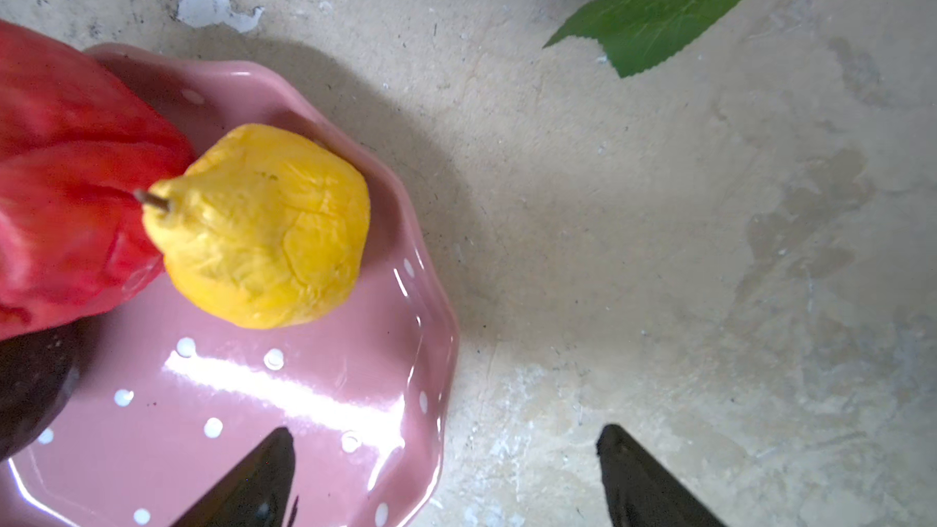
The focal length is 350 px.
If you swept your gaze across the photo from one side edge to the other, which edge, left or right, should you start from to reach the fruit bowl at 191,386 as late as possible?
Right

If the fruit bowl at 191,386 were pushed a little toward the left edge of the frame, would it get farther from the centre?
Yes

